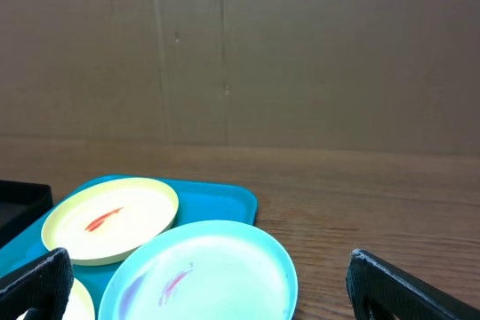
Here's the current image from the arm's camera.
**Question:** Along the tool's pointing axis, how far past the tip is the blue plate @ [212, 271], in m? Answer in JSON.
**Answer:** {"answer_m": 0.160}

